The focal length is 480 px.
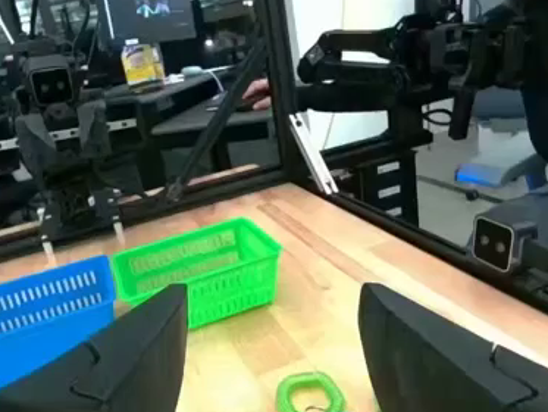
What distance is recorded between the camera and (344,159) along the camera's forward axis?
33.20 inches

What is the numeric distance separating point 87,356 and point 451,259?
47.6 cm

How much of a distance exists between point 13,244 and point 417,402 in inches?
29.40

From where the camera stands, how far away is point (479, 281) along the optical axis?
1.475ft

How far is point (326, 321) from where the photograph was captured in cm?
41.2

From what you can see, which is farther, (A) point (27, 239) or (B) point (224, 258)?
(A) point (27, 239)

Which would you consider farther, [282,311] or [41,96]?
[41,96]

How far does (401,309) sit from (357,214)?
0.559 metres

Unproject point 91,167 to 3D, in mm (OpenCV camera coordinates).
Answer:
(-268, -57, 680)

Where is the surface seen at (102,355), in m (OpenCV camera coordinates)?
(-0.025, 0.021, 0.066)

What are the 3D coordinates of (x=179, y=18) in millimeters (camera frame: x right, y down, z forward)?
(-382, -752, 1906)

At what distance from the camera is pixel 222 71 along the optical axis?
6.683ft

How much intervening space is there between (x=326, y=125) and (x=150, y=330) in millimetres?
866

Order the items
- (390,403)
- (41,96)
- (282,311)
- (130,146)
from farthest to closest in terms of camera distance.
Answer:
(130,146) > (41,96) > (282,311) > (390,403)

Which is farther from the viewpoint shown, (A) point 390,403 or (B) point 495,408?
(A) point 390,403

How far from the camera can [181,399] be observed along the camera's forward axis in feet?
1.116

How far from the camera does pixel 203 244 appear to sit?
1.710 feet

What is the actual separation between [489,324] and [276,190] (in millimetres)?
424

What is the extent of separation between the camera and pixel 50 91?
53.0 cm

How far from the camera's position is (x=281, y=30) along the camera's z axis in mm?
754

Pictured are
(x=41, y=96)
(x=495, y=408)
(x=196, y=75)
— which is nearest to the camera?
(x=495, y=408)

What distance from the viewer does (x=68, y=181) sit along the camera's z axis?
0.687 m

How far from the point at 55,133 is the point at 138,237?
20.6 centimetres
